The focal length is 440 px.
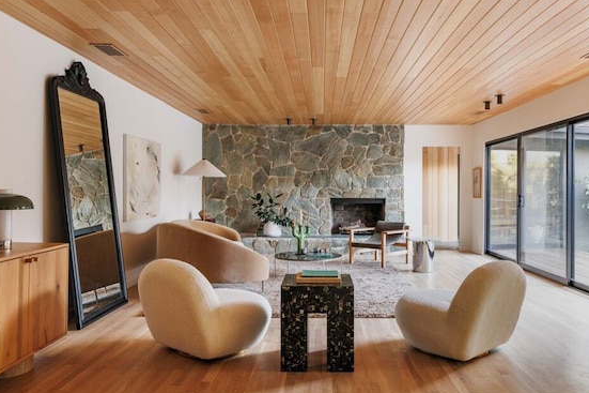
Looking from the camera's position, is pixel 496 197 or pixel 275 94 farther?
pixel 496 197

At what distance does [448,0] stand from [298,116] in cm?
444

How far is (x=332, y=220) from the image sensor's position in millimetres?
8210

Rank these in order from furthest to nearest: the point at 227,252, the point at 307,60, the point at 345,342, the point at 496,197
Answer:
the point at 496,197 > the point at 227,252 > the point at 307,60 > the point at 345,342

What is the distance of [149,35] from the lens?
3462mm

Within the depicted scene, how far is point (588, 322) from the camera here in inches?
145

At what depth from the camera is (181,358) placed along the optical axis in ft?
9.92

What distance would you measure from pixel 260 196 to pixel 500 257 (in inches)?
164

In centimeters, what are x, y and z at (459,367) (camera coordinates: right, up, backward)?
(106, -110, -280)

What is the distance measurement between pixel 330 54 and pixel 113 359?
9.49ft

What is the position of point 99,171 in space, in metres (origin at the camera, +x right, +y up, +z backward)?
(-1.83, 0.23, -4.26)

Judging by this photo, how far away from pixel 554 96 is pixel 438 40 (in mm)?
2710

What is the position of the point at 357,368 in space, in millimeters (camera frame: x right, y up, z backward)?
(403, -1096, -2801)

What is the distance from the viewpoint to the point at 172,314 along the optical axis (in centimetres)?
291

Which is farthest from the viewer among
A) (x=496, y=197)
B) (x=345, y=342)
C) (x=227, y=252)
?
(x=496, y=197)

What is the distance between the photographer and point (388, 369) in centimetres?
278

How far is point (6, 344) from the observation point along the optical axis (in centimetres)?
250

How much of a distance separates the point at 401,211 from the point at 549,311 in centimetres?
403

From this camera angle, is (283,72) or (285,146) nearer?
(283,72)

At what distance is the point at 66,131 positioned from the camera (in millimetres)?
3774

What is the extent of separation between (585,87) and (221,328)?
176 inches

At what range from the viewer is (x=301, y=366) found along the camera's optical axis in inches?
109

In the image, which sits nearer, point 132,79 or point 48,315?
point 48,315
